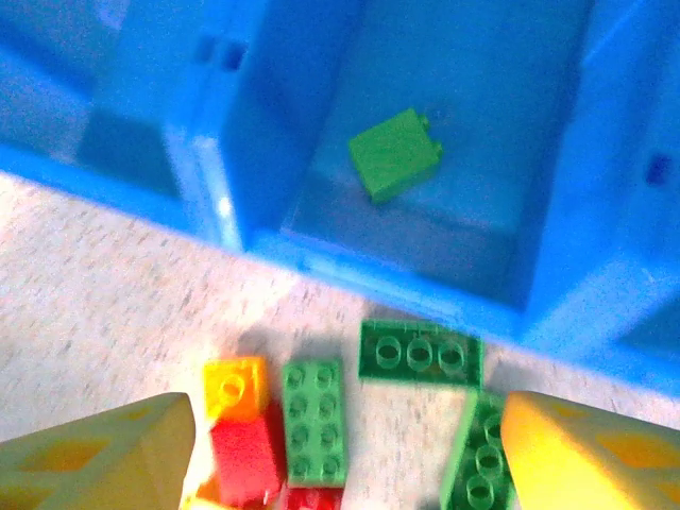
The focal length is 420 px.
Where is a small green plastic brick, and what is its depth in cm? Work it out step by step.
Location: (395, 154)
Opposite edges: (360, 173), (429, 137)
Span in pixels = sqrt((429 - 360)**2 + (173 - 137)**2) = 78 px
Physical span ~ 3.9 cm
Distance from the camera = focal length * physical span / span in pixels = 420 * 3.9 / 78 = 21.0 cm
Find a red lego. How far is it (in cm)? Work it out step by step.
Location: (249, 448)
Opposite edges: (215, 460), (284, 449)
Span in pixels = sqrt((284 - 215)**2 + (460 - 449)**2) = 70 px
Physical span ~ 3.5 cm
Distance from the camera = focal length * physical span / span in pixels = 420 * 3.5 / 70 = 21.0 cm
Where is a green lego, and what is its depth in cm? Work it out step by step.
Location: (397, 351)
Opposite edges: (360, 347), (482, 358)
Span in pixels = sqrt((482 - 360)**2 + (358 - 347)**2) = 122 px
Physical span ~ 6.3 cm
Distance from the camera = focal length * physical span / span in pixels = 420 * 6.3 / 122 = 21.7 cm
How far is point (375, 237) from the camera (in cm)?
24.3
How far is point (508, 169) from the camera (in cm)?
23.6
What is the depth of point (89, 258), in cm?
26.7
